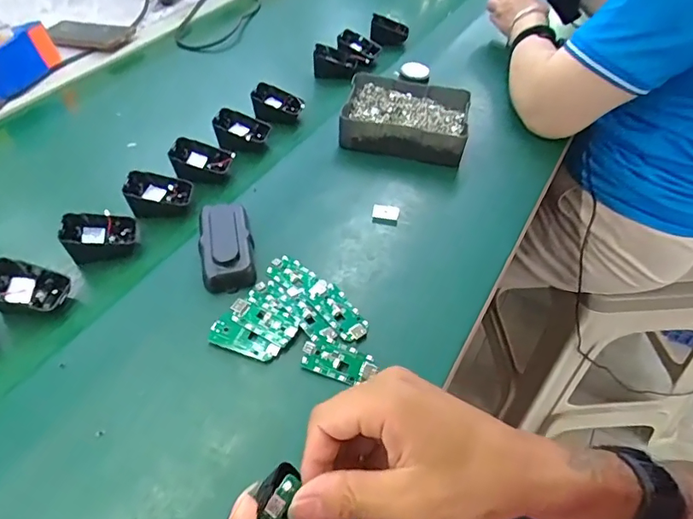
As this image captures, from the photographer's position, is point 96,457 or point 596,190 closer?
point 96,457

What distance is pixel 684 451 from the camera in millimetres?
1088

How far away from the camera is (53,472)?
35.9 centimetres

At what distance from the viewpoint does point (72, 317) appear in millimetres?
472

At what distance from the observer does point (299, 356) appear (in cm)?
42.4

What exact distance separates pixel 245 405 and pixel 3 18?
92.6 centimetres

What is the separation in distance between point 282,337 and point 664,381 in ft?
4.072

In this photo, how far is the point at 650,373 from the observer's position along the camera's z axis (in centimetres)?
127.2

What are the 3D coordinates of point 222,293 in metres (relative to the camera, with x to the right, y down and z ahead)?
(-0.119, 0.032, 0.468)

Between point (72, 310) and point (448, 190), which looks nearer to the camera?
point (72, 310)

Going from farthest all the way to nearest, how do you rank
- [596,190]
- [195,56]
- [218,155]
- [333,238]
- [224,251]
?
[195,56]
[596,190]
[218,155]
[333,238]
[224,251]

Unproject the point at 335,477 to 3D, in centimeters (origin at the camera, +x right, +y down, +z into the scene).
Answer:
(-0.5, 10.5, 23.6)

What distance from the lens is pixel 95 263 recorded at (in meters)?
0.497

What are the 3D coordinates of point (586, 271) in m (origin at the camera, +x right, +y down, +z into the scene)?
(0.382, 0.018, 0.777)

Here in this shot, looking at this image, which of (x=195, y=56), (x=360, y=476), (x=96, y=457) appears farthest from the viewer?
(x=195, y=56)

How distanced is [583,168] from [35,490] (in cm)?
74.7

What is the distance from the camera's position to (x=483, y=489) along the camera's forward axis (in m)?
0.226

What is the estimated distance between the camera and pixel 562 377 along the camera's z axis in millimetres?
939

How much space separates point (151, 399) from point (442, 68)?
796mm

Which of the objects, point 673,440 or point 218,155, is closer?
point 218,155

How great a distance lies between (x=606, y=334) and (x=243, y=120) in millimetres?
691

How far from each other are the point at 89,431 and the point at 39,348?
0.109 metres

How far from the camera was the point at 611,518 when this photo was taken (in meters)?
0.269
